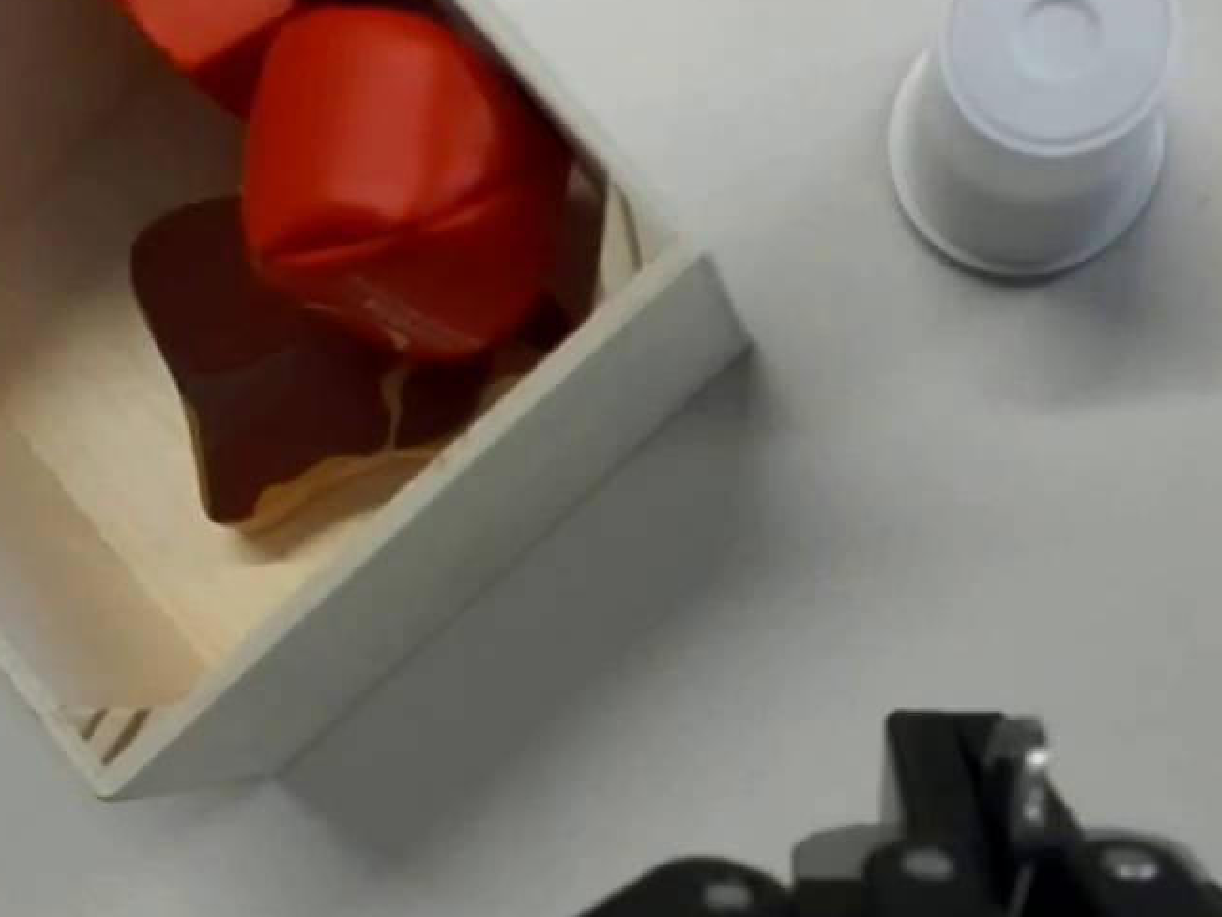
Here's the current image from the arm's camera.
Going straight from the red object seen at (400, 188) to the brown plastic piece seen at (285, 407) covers 6.7 centimetres.
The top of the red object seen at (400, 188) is 6.3 centimetres above the table.
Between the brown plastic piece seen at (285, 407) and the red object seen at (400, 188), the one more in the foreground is the red object.
